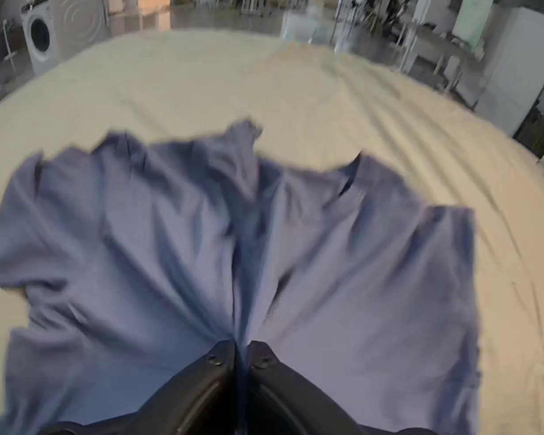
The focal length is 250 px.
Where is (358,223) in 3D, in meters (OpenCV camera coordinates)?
(0.073, 0.004, 0.206)

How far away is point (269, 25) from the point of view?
3396 millimetres

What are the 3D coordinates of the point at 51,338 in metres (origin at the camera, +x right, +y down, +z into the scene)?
(-0.140, 0.076, 0.105)

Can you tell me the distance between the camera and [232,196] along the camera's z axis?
0.631ft

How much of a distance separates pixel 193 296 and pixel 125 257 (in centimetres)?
5.6

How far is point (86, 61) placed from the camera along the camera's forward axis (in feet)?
1.602

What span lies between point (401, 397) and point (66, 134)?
46.4cm

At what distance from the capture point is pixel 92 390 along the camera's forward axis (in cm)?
9.9

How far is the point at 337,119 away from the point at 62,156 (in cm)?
36.6

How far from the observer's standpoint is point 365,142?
330 mm

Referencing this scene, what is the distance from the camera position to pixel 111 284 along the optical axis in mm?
138

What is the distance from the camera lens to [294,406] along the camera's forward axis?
0.191 feet

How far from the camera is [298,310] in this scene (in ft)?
0.487

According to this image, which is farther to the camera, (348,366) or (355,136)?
(355,136)

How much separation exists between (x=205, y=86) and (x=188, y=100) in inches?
2.30

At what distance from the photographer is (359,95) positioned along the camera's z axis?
17.74 inches

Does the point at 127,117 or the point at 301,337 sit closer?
the point at 301,337

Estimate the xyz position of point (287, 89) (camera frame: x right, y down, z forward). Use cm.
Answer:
(2.9, -22.2, 40.2)

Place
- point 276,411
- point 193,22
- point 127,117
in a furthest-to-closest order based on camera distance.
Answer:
point 193,22
point 127,117
point 276,411

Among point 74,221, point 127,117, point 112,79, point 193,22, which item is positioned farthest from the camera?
point 193,22

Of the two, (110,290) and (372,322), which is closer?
(110,290)

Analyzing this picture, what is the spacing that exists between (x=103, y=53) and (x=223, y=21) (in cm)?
398.4

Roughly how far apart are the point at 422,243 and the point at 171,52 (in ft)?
2.142
